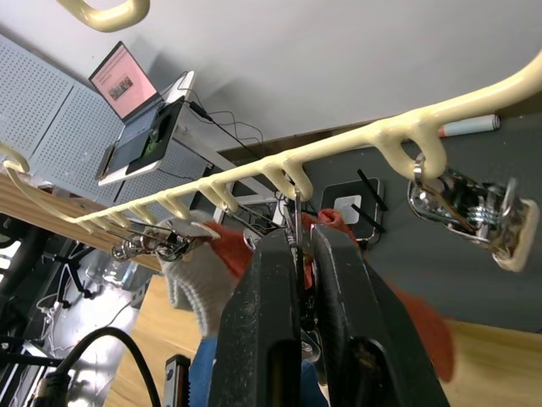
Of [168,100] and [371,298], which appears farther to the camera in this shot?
[168,100]

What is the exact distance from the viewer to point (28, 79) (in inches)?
55.59

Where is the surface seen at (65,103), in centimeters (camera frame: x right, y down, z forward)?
(-94.2, -44.9, 150.2)

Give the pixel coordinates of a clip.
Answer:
(296,222)

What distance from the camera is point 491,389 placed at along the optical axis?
0.269 meters

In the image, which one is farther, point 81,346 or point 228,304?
point 81,346

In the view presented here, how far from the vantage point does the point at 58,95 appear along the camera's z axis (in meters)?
1.486

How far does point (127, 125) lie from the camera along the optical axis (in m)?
1.406

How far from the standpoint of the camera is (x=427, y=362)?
60mm

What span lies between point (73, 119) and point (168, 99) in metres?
0.609

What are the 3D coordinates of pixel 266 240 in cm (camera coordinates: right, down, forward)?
(-0.1, 1.0, 8.5)

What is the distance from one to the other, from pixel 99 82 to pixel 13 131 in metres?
0.446

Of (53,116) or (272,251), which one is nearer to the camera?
(272,251)

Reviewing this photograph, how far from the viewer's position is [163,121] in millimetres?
1116

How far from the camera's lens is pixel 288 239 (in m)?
0.090

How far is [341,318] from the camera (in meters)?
0.062

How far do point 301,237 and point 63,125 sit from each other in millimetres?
1728
